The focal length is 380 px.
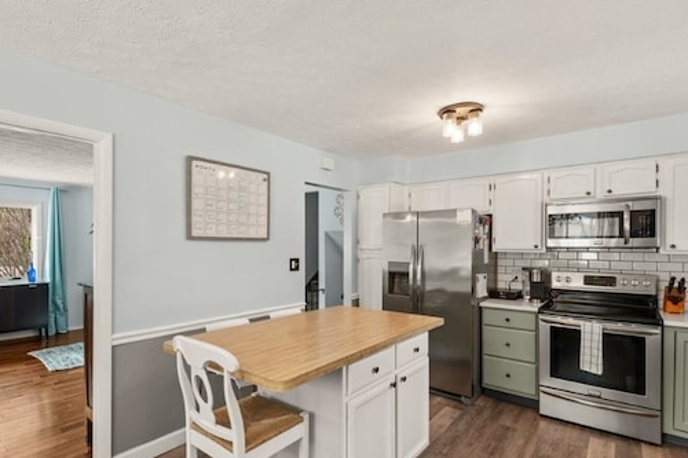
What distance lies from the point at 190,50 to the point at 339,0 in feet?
2.84

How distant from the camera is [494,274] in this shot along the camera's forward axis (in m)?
3.97

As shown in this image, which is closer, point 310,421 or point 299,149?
point 310,421

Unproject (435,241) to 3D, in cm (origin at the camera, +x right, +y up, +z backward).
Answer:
(86, -12, -356)

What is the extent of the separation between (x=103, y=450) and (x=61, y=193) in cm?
507

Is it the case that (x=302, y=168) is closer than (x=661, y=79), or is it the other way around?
(x=661, y=79)

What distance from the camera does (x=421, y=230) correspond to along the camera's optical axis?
3656 millimetres

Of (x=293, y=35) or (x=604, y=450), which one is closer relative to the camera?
(x=293, y=35)

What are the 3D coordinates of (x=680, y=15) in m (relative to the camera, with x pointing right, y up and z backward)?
(1.44, 0.91, -1.69)

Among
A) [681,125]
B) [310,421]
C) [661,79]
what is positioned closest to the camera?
[310,421]

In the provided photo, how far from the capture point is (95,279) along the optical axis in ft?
7.35

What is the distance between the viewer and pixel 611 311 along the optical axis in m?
3.07

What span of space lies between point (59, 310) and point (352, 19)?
6283 millimetres

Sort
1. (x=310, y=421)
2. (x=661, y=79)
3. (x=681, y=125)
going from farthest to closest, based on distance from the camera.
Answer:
(x=681, y=125), (x=661, y=79), (x=310, y=421)

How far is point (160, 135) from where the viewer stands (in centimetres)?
256

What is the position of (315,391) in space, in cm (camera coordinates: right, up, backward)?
(-14, -79, -178)

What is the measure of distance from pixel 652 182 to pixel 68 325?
297 inches

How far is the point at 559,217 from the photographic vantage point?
3303 mm

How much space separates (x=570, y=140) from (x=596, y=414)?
7.47ft

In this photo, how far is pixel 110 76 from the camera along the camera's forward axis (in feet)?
7.33

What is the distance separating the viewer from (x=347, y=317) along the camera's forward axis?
2507mm

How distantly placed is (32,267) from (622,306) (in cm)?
744

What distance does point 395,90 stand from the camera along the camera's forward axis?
2.45m
